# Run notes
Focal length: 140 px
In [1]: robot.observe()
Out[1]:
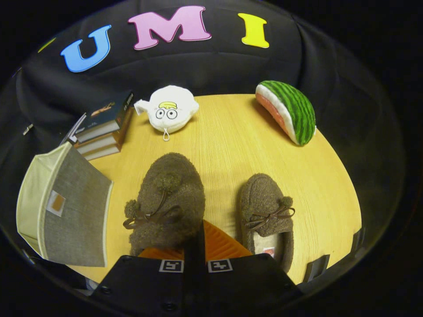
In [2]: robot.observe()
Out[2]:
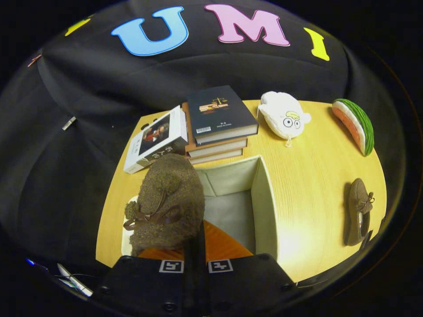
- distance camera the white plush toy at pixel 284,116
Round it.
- 38 centimeters
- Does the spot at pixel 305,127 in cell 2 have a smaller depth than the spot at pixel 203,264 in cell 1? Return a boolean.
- False
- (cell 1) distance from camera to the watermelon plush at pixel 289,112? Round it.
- 33 centimeters
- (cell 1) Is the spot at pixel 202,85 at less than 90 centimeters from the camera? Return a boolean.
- True
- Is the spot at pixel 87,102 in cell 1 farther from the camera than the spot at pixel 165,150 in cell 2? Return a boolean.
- True
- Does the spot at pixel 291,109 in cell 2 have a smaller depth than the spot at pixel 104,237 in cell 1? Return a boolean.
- False
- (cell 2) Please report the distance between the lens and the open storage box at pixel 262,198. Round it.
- 23 centimeters
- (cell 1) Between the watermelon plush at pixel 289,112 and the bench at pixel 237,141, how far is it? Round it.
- 17 centimeters
